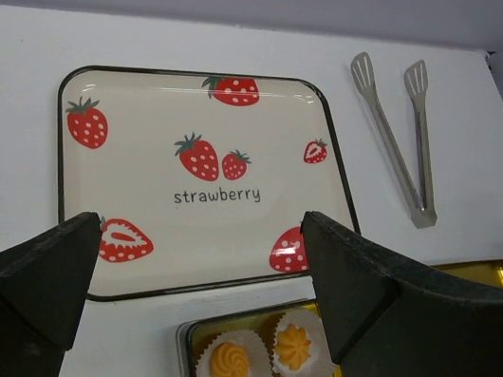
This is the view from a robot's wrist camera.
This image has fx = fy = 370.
What's the straight-line gap from fingertip to the strawberry tray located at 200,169, in centimetres?
29.7
Relative to my gripper, is the white paper cup located at 317,370 on the left or the right?
right
